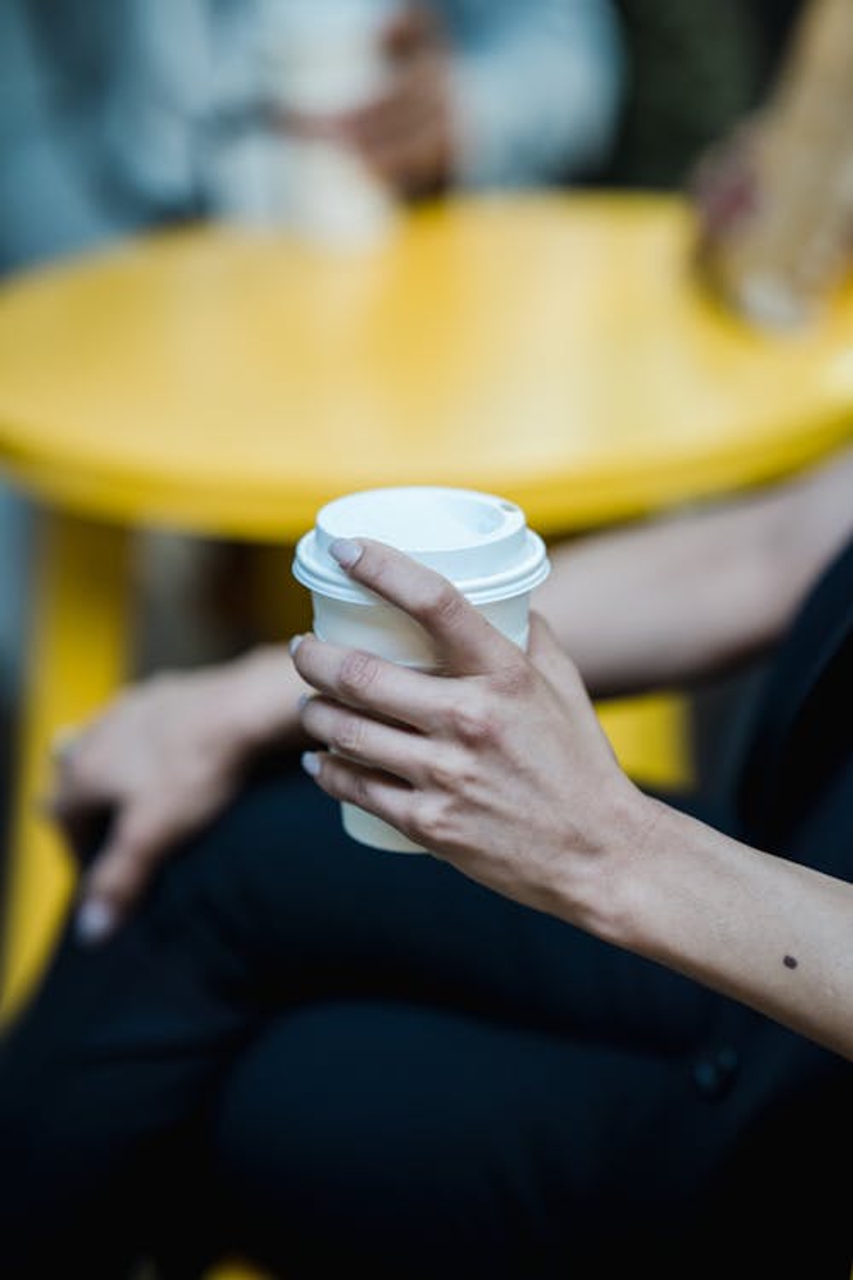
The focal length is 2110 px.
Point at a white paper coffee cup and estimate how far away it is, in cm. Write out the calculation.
Position in the image: (437, 543)
Edge pixels: (345, 826), (461, 488)
Apparent size = √((461 − 345)² + (826 − 488)²) = 357 px
True size ≈ 11.3 cm
Depth = focal length × true size ÷ apparent size = 2110 × 11.3 ÷ 357 = 66.8 cm
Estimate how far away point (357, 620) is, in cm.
66.3
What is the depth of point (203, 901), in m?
0.99
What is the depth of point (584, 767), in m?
0.65
